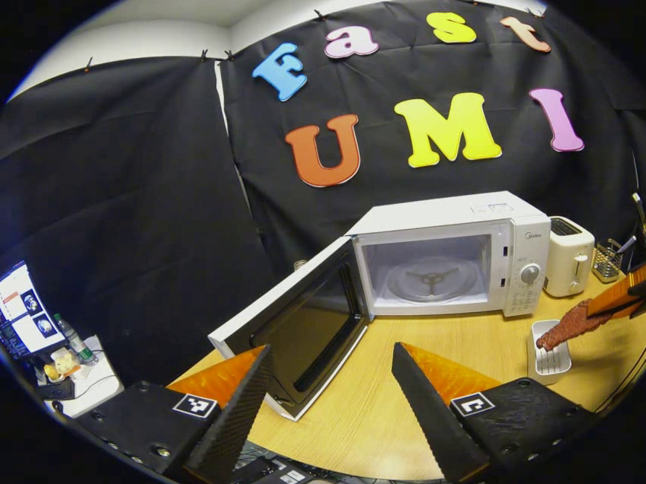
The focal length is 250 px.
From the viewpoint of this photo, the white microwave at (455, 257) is 62.4 centimeters away.
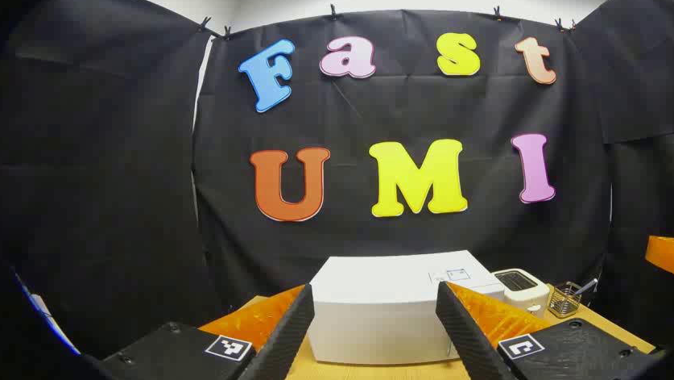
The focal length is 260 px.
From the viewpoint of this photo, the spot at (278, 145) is 93.1 centimeters away.
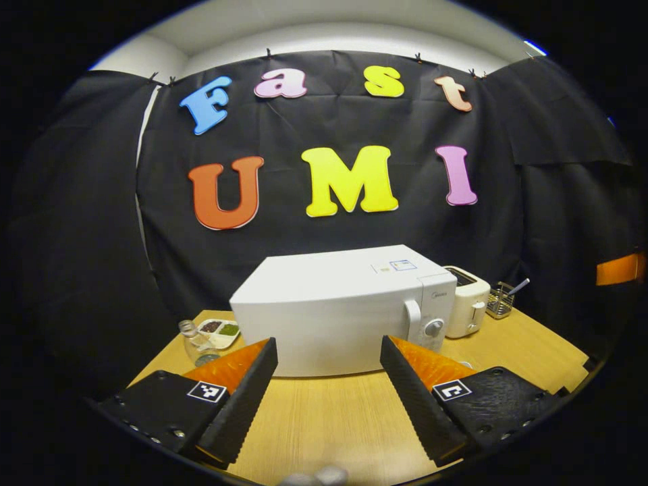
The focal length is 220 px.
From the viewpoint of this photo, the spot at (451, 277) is 32.4 centimeters away.
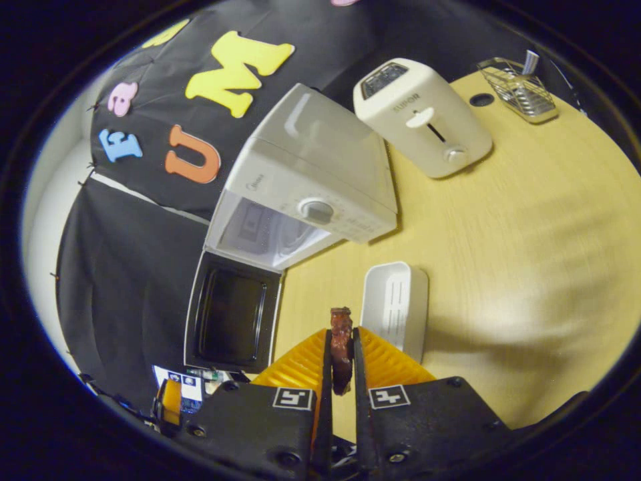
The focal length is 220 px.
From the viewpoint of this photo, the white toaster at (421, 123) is 19.0 centimeters away.
